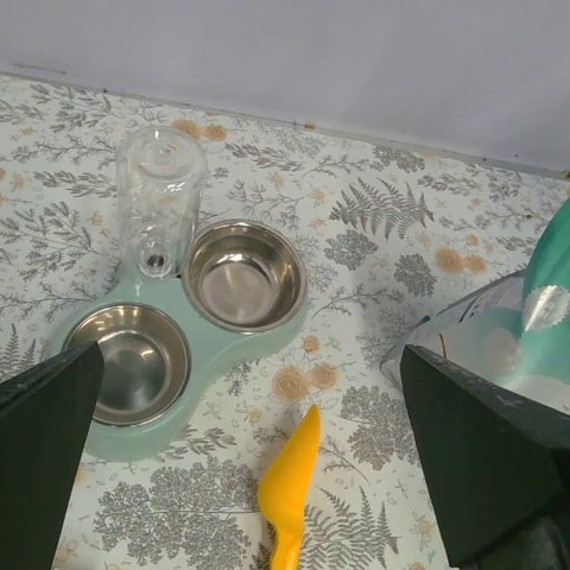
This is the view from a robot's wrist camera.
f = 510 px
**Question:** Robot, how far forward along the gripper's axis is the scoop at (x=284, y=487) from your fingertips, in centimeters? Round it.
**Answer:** Approx. 8cm.

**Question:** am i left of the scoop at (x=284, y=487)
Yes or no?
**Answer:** yes

